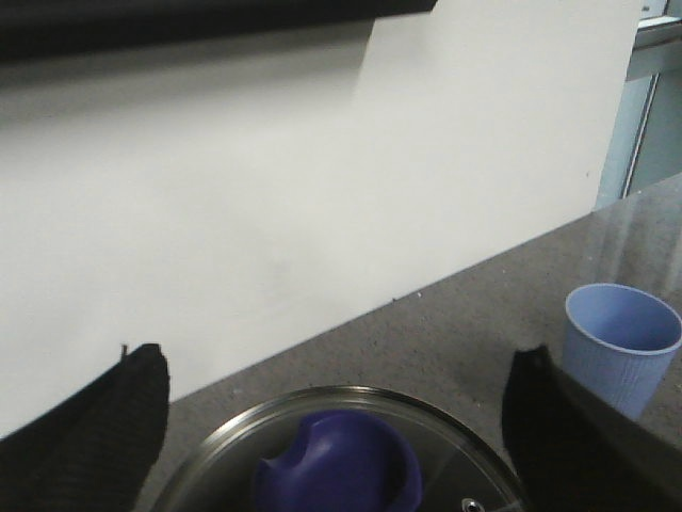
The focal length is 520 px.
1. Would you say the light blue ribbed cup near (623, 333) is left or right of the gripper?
That's right.
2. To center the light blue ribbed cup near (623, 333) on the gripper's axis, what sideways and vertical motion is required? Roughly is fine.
The gripper should go 23 centimeters right and 15 centimeters down.
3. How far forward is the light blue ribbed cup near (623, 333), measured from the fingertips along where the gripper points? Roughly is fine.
Around 28 centimeters to go.
